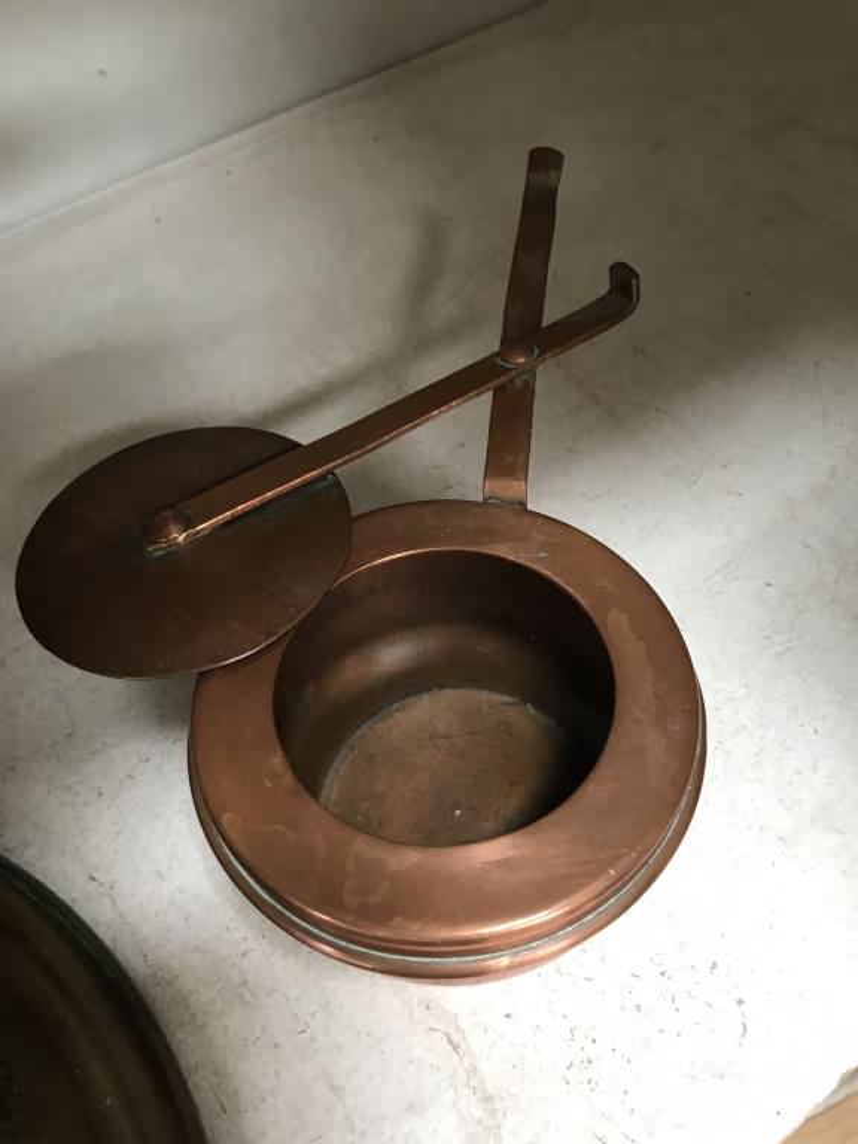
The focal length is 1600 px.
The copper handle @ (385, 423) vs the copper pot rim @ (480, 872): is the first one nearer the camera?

No.

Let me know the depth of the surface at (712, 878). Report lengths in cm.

33.7 centimeters.

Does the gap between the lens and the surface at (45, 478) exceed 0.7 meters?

No.

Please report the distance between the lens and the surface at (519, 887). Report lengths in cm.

28.1 centimeters.

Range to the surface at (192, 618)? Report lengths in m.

0.310 meters.

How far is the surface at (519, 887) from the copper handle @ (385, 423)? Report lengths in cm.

10.3 centimeters.

